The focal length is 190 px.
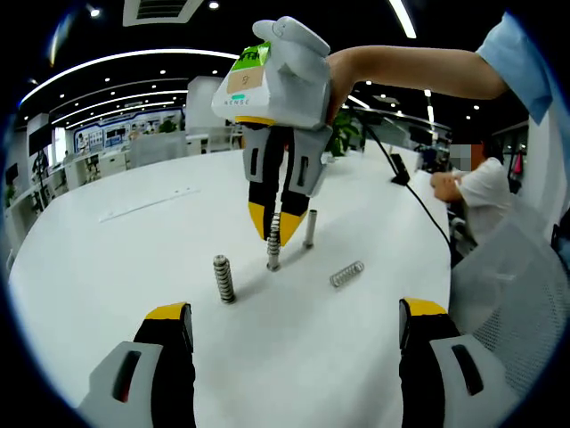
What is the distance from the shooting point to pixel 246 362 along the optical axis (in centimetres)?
12.4

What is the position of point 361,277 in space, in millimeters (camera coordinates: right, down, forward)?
(91, 81, 233)

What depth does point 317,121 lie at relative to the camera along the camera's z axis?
0.12m

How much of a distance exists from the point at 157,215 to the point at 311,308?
0.35 meters

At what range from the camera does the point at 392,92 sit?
166.95 inches

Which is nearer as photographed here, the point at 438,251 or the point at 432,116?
the point at 438,251

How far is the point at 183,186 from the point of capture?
48.2 cm

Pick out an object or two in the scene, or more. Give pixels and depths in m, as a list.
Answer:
- bare pin (311, 228): 0.274 m
- loose spring (347, 274): 0.226 m
- white table (134, 259): 0.206 m

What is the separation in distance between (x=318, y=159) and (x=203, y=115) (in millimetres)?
5247

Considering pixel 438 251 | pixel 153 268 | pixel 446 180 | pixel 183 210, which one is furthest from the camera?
pixel 446 180

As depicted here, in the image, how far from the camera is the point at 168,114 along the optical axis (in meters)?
3.99

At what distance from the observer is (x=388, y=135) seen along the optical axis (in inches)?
181.54

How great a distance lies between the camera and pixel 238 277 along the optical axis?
0.710 feet

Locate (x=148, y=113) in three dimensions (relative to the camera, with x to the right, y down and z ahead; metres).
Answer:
(-4.141, -2.960, 3.615)

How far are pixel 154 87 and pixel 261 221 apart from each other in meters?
6.53

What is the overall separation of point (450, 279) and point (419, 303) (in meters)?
0.24

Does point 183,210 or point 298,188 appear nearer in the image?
point 298,188

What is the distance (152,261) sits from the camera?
21.1cm
